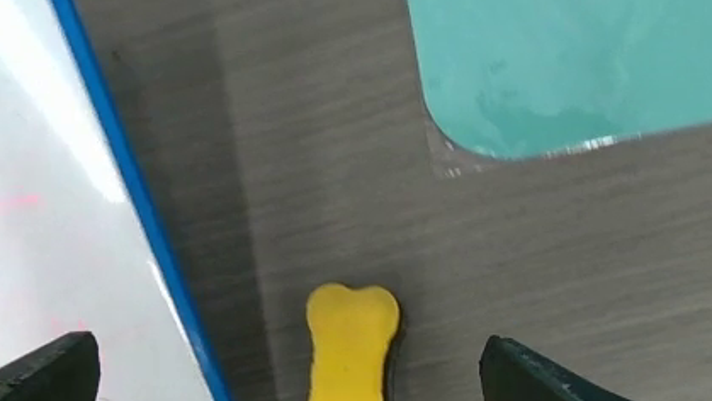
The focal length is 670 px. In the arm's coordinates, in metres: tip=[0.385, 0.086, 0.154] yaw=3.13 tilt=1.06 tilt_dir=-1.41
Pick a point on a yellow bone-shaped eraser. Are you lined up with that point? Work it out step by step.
Yellow bone-shaped eraser: at (349, 378)
Going straight down, the gripper lands at: (377, 362)
Gap right in the picture ≈ -0.011 m
Gap up in the picture ≈ -0.006 m
Picture right, in the arm's axes = (cos(yaw), sin(yaw)) = (cos(3.13), sin(3.13)) = (-1.000, 0.012)
Picture up, in the arm's axes = (-sin(yaw), cos(yaw)) = (-0.012, -1.000)
Move = gap right · picture right + gap up · picture up = -0.011 · (-1.000, 0.012) + (-0.006) · (-0.012, -1.000) = (0.011, 0.006) m
New position = tip + move = (0.385, 0.086) + (0.011, 0.006) = (0.396, 0.092) m
Length of the move = √(0.011² + 0.006²) = 0.013 m
Lined up (within 0.02 m)? 0.013 < 0.02, so yes
